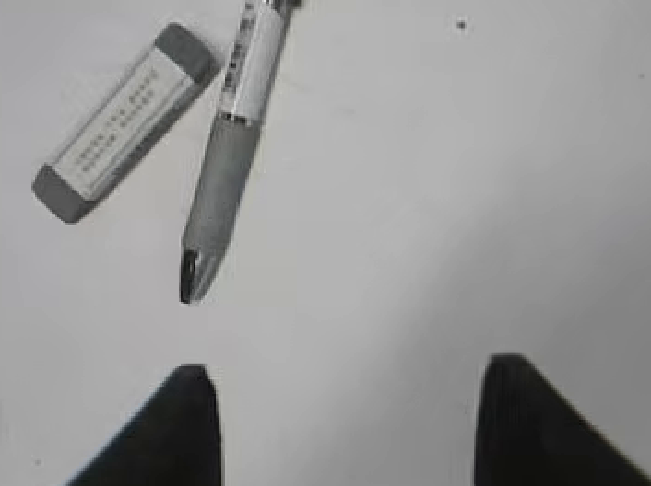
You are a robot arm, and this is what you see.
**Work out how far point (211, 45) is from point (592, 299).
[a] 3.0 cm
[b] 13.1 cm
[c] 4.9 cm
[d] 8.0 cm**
b

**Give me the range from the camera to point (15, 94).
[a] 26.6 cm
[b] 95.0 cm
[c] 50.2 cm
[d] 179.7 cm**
a

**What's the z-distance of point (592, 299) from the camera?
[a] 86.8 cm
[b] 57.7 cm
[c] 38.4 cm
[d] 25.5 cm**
d

